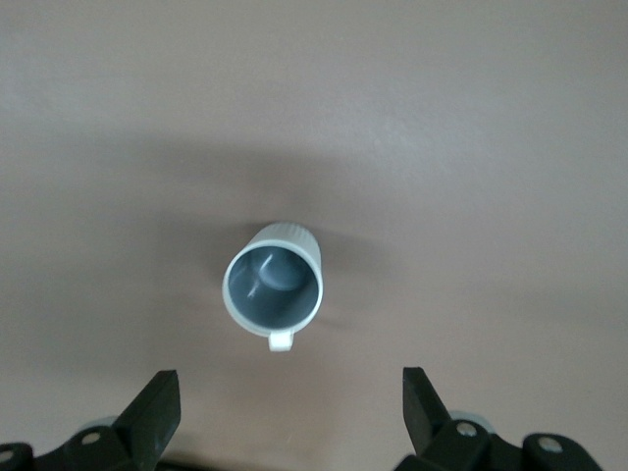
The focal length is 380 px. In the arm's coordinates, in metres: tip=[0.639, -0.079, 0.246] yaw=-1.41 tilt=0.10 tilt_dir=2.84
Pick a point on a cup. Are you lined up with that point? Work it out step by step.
Cup: at (273, 280)
Going straight down, the gripper lands at: (309, 270)
Offset right in the picture ≈ -0.044 m
Offset up in the picture ≈ -0.035 m
Picture right, in the arm's axes = (cos(yaw), sin(yaw)) = (cos(-1.41), sin(-1.41)) = (0.160, -0.987)
Picture up, in the arm's axes = (-sin(yaw), cos(yaw)) = (0.987, 0.160)
Move = offset right × picture right + offset up × picture up = -0.044 × (0.160, -0.987) + (-0.035) × (0.987, 0.160) = (-0.042, 0.038) m
Target = tip + move = (0.639, -0.079) + (-0.042, 0.038) = (0.597, -0.041) m
Length of the move = √((-0.042)² + 0.038²) = 0.057 m
Lined up (within 0.02 m)? 0.057 ≥ 0.02, so no
